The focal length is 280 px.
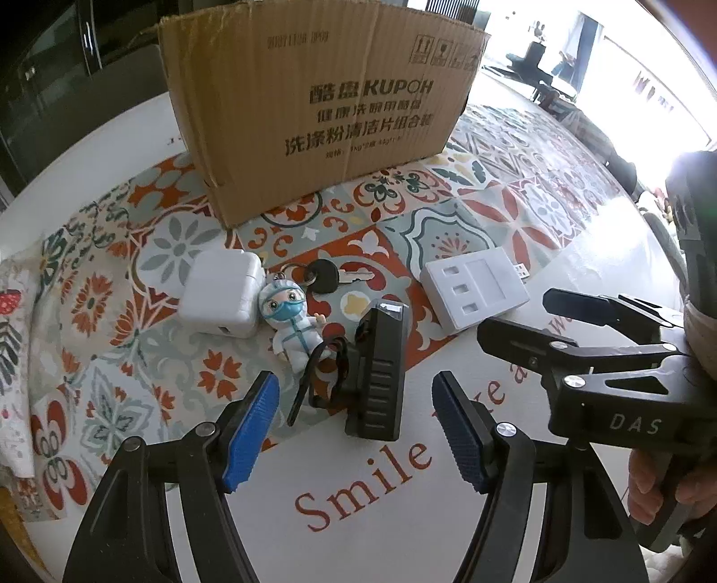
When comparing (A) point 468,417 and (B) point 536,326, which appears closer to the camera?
(A) point 468,417

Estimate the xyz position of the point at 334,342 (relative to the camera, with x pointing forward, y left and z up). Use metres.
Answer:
(0.140, 0.010, -0.019)

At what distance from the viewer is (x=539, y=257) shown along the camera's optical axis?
0.714 feet

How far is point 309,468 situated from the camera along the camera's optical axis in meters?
0.129

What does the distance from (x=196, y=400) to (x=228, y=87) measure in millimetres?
167

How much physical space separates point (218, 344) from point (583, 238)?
398mm

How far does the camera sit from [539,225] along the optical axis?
239mm

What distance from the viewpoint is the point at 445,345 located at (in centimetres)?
16.9

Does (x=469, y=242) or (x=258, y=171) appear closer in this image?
(x=258, y=171)

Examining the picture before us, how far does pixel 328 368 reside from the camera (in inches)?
5.99

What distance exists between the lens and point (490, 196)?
0.242 meters

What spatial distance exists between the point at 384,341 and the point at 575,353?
0.088m

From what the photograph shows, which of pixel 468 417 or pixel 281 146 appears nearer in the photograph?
pixel 468 417

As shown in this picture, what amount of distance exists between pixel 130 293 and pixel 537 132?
2.197ft

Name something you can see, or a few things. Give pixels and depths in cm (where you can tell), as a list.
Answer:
- brown cardboard box (314, 103): 12.7 cm
- white charger block (222, 294): 13.2 cm
- printed cloth (14, 341)
- small masked figurine (291, 323): 14.0 cm
- key (327, 276): 17.3 cm

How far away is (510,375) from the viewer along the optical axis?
0.165 metres

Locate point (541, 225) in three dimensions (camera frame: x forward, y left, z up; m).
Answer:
(0.240, -0.202, 0.086)

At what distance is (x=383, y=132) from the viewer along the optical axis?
0.181m
